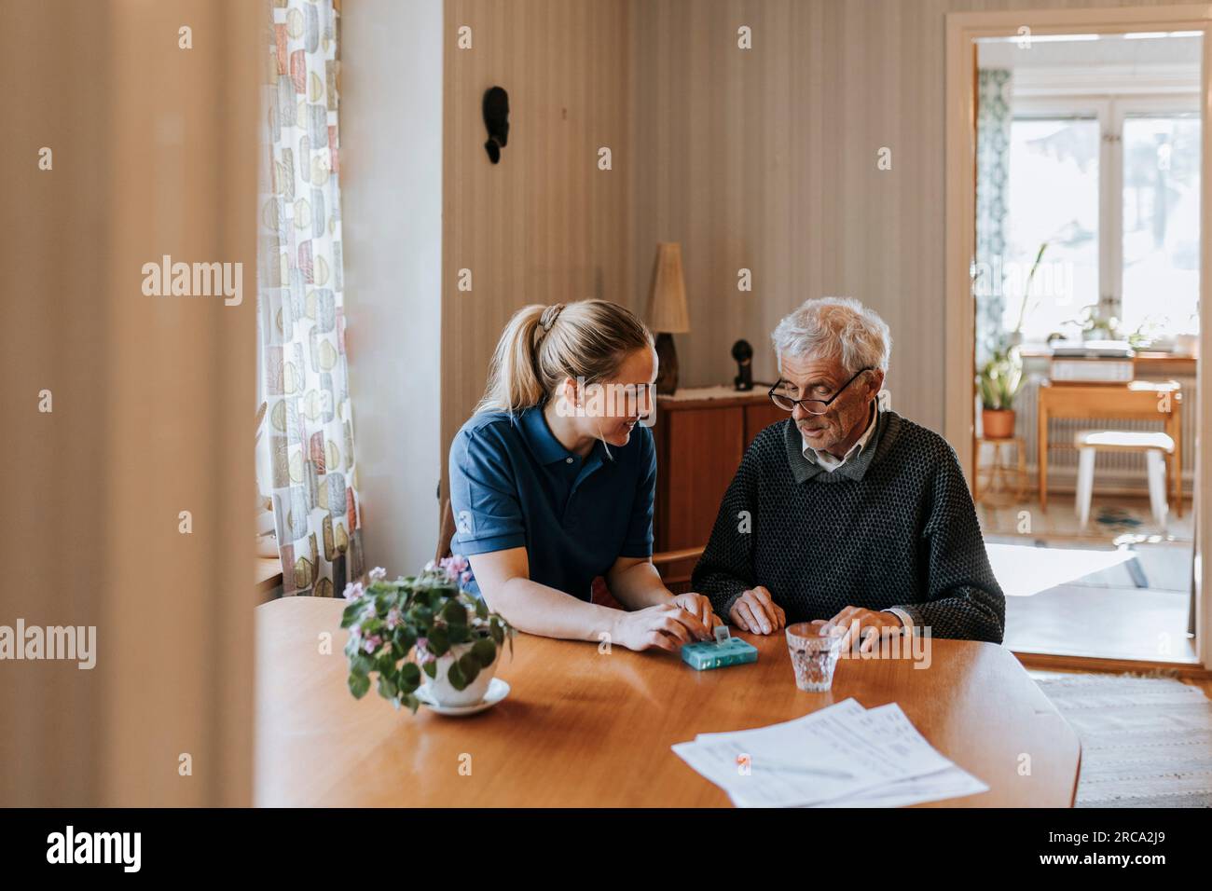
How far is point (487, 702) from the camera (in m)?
1.408
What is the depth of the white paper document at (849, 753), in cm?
126.2
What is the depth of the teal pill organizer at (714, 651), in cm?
164.0
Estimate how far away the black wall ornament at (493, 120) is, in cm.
305.3
